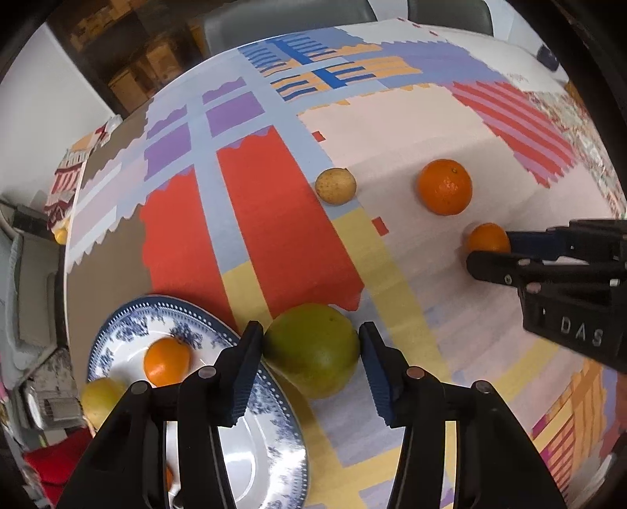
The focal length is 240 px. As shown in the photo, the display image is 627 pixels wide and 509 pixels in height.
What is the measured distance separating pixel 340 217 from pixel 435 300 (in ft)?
0.274

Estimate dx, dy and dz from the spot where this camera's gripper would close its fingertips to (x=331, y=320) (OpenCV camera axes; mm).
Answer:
(9, -11, -27)

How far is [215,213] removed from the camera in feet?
0.579

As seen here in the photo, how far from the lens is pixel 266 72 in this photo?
0.784ft

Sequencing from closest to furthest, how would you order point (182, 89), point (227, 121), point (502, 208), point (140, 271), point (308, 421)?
1. point (308, 421)
2. point (502, 208)
3. point (140, 271)
4. point (227, 121)
5. point (182, 89)

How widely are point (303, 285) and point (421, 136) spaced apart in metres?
0.166

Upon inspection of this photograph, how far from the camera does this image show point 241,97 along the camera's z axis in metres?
0.225

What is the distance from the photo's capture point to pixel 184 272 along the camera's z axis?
165mm

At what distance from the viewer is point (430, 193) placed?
0.450 feet

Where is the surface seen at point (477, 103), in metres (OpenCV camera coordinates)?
(0.201, -0.196, 0.187)

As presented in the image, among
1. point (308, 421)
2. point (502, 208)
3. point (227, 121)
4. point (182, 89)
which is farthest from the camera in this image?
point (182, 89)

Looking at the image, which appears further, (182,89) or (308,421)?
(182,89)

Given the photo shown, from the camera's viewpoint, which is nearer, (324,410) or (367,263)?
(324,410)

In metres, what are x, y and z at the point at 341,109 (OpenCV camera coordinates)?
(0.029, -0.151, 0.196)

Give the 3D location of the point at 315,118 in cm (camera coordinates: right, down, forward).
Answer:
(0.4, -13.8, 19.5)

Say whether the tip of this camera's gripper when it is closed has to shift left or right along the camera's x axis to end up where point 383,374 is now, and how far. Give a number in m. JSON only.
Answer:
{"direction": "right", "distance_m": 0.025}

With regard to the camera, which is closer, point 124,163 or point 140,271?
point 140,271

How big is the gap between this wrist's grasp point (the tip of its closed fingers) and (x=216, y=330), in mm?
58

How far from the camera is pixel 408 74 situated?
21.0 centimetres

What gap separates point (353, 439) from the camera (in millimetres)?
118

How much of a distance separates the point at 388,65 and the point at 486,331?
0.318 m

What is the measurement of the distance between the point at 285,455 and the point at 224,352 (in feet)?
0.270

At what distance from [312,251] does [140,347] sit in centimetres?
15.4

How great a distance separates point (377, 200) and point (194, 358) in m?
0.165

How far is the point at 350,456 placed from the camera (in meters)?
0.115

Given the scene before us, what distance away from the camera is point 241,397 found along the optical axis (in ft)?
0.242

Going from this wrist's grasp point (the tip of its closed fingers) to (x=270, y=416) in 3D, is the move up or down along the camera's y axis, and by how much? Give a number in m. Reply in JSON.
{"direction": "down", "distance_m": 0.052}
